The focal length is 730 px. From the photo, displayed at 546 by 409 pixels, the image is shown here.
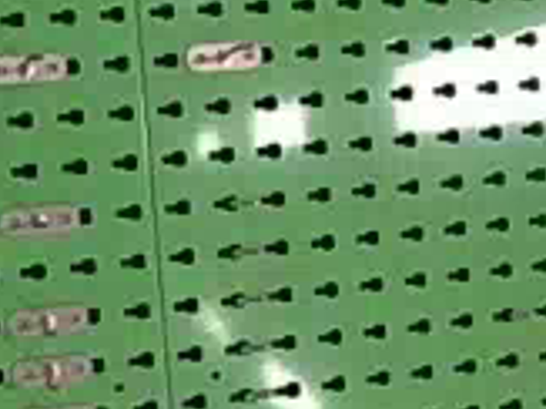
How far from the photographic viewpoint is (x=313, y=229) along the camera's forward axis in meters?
0.77

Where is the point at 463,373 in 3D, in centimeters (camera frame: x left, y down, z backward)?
(-20.0, 18.1, -82.2)

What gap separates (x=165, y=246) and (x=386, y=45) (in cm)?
31.5

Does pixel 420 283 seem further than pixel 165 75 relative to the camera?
Yes

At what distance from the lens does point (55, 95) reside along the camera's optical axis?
0.69m

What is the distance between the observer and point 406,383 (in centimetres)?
80.2

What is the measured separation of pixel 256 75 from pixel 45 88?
214 millimetres

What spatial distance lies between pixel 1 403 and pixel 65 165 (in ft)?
0.80

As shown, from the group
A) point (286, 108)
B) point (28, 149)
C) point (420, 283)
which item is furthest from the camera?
point (420, 283)

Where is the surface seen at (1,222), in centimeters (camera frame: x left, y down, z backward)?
(26.5, 1.8, -67.4)

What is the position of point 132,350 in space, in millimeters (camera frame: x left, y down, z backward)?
(143, 146, -717)

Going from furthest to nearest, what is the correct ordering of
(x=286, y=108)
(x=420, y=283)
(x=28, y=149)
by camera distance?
(x=420, y=283) > (x=286, y=108) > (x=28, y=149)

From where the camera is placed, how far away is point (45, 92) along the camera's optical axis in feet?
2.24

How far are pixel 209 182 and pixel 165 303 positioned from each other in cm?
12.9

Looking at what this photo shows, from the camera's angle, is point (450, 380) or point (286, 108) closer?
point (286, 108)

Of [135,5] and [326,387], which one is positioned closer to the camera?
[135,5]

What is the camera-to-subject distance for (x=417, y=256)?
31.51 inches

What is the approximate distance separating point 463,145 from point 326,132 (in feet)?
0.51

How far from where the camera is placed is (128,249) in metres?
0.71

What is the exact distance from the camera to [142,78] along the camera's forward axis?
0.71 meters

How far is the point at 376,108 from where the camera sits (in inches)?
30.76

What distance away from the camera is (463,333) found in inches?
32.21

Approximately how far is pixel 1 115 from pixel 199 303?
0.897ft
